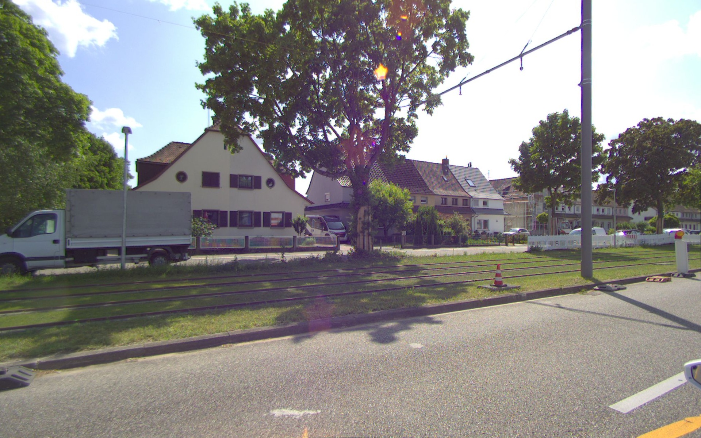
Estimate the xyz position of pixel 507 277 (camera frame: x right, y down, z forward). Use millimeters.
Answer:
(4572, 1589, 10671)

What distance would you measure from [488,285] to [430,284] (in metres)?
1.45

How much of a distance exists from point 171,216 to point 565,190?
1058 inches

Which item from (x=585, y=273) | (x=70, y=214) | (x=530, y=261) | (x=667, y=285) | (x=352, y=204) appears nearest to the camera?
(x=667, y=285)

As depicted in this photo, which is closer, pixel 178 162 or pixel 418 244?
pixel 178 162

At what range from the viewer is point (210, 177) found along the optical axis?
27.0 meters

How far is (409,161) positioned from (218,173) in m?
26.9

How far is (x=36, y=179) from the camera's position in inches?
700

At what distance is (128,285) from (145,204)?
4.49 m

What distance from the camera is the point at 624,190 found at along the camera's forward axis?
112 ft

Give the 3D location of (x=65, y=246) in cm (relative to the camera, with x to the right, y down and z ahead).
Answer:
(-935, 79, 1166)

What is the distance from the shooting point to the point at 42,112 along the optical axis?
11.1 m

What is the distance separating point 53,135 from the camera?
11.5 metres

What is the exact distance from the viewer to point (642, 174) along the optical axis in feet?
109

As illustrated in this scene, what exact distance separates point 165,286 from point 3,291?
3.55 m

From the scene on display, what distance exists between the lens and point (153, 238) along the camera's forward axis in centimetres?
1294

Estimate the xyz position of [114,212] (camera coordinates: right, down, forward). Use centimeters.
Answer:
(-823, -29, 1238)

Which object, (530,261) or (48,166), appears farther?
(48,166)

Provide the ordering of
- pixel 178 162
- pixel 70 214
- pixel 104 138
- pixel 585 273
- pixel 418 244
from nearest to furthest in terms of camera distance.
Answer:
pixel 585 273 → pixel 70 214 → pixel 178 162 → pixel 418 244 → pixel 104 138

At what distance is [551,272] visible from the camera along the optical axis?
1174cm

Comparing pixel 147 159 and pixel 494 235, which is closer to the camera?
pixel 147 159

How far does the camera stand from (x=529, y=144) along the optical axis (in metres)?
28.6

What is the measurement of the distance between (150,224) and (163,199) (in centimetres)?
99
